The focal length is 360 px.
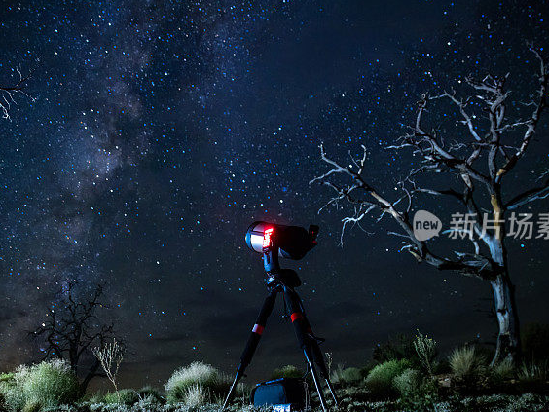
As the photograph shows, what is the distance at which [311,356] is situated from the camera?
4.67 m

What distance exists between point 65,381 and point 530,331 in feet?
53.7

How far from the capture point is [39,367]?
30.1ft

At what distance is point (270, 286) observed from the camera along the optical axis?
5160 mm

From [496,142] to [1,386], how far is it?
693 inches

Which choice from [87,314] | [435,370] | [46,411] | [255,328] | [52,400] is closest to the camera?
[255,328]

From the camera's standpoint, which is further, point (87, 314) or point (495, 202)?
point (87, 314)

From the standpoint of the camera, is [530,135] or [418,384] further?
[530,135]

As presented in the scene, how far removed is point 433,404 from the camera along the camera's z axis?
4122 millimetres

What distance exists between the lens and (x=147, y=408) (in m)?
6.20

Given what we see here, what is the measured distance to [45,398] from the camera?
26.3 feet

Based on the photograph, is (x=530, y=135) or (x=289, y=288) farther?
(x=530, y=135)

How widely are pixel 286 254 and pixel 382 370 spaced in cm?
708

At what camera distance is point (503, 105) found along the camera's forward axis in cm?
1271

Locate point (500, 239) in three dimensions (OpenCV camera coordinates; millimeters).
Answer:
(7035, 1081, 12025)

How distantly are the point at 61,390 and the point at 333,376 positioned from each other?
8804 mm

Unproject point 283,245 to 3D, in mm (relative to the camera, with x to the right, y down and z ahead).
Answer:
(114, 601, 5334)

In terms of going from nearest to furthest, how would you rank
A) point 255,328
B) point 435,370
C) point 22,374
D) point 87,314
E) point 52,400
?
point 255,328
point 52,400
point 22,374
point 435,370
point 87,314

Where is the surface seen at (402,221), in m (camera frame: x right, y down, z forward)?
(4.32, 0.57, 12.81)

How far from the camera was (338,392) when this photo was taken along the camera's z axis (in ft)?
30.6

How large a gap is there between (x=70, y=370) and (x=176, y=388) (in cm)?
339

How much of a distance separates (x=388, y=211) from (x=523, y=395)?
679cm

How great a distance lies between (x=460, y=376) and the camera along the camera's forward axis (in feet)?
32.4
